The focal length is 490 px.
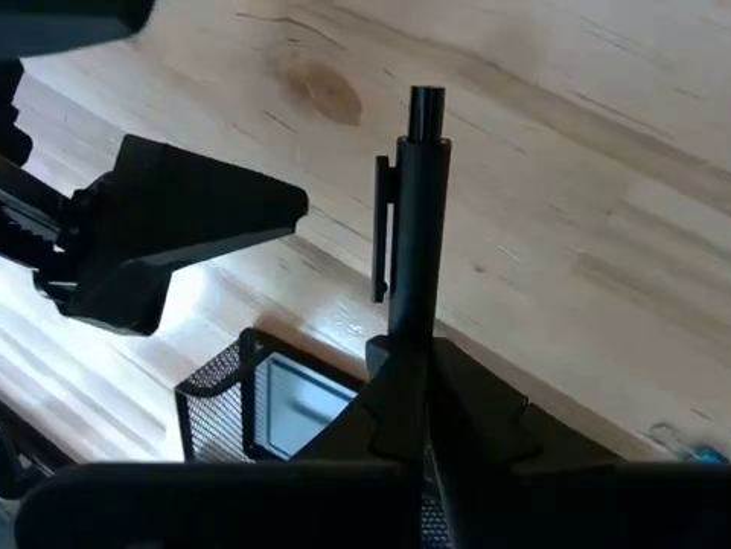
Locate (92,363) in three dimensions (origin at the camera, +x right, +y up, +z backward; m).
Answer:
(-0.216, -0.071, -0.397)

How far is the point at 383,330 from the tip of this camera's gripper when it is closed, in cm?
11.7

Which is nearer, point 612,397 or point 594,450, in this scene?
point 594,450

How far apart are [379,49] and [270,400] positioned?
0.20m

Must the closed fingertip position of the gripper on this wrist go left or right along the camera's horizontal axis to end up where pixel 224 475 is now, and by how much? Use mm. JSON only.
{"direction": "left", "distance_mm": 25}

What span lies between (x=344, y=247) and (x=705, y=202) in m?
0.13

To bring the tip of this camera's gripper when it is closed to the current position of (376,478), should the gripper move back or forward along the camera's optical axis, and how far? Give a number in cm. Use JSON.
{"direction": "back", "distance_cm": 7.5}

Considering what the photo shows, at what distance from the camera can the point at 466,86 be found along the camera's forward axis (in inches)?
6.24

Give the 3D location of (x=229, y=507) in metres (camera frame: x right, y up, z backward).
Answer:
(-0.010, -0.016, -0.035)

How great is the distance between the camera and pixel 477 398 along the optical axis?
0.07m

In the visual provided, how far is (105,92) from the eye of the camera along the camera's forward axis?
245mm

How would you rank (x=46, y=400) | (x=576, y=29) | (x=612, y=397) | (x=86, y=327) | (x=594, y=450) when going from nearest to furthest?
(x=594, y=450) < (x=576, y=29) < (x=612, y=397) < (x=86, y=327) < (x=46, y=400)

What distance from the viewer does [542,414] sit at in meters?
0.07

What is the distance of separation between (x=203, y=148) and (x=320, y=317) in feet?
0.31

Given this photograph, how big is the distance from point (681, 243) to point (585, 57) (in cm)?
6.4

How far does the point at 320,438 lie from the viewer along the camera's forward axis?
0.208 ft

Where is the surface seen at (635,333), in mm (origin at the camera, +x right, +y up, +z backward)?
(94, -20, -167)

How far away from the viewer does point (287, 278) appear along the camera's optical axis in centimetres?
24.1

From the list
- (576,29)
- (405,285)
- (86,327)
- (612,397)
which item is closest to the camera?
(405,285)

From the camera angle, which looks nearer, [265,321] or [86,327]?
[265,321]

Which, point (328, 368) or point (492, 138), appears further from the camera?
point (328, 368)

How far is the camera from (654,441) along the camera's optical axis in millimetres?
182

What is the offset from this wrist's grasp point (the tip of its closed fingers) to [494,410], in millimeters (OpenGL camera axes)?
(3, 0, 38)

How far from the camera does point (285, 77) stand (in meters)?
0.19

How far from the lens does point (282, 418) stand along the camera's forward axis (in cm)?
29.4

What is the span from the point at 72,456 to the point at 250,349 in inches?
15.17

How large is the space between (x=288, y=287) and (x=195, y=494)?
0.693 feet
